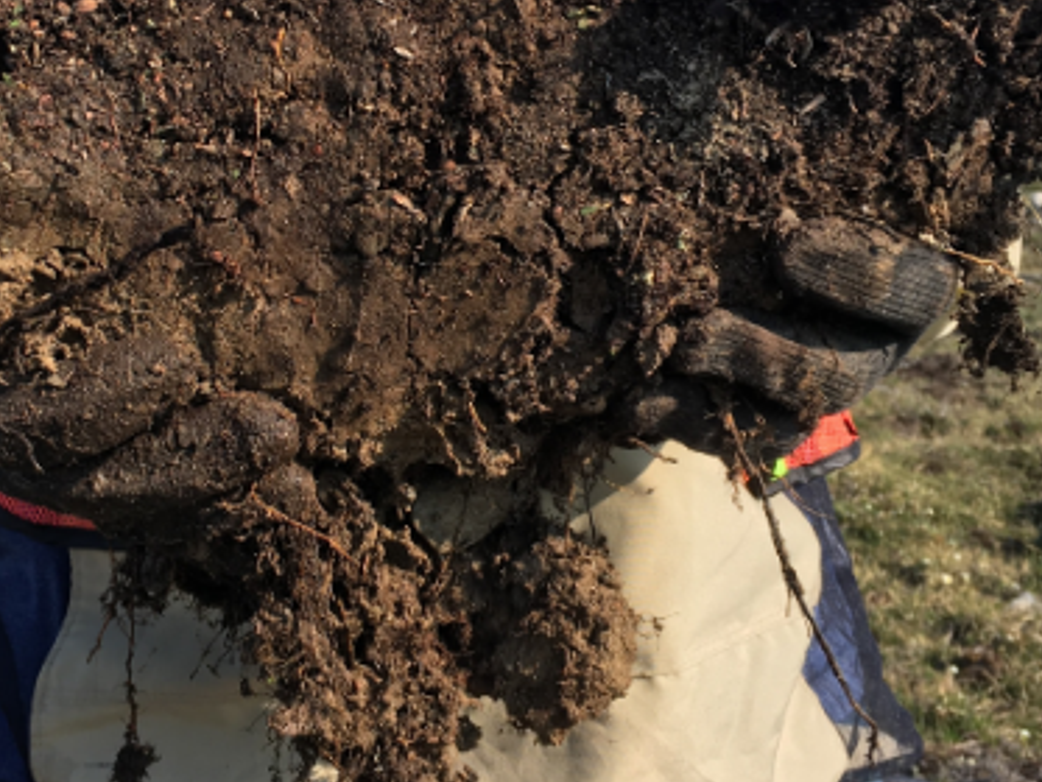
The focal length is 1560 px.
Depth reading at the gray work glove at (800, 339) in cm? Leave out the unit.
43.0

